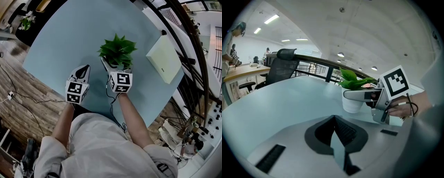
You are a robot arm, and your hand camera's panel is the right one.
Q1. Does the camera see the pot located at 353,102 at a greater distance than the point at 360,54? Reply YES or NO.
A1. NO

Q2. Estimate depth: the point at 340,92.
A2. 46.1 cm

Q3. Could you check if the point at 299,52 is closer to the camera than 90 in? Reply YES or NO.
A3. NO

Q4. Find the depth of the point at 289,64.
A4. 50.1 cm

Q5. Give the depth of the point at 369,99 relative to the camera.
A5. 11.9 cm

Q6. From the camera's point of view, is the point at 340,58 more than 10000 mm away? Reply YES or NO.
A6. NO

